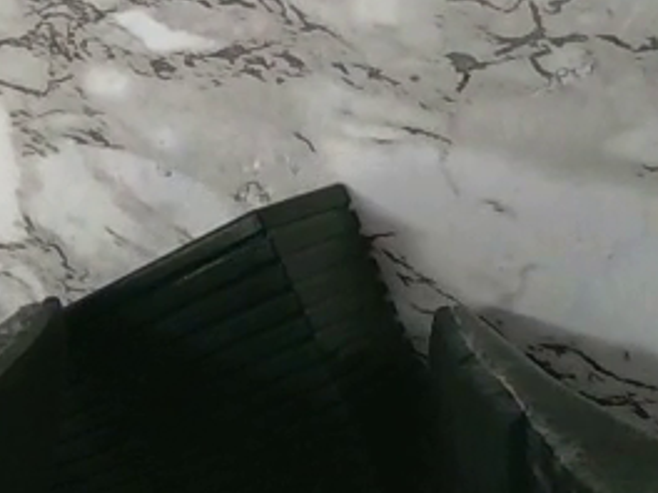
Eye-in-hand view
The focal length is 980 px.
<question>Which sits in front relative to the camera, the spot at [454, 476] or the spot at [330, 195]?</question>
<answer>the spot at [454, 476]</answer>
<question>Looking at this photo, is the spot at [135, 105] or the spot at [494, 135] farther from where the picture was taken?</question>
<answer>the spot at [135, 105]</answer>
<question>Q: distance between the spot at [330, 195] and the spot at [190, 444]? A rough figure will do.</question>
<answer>2in</answer>
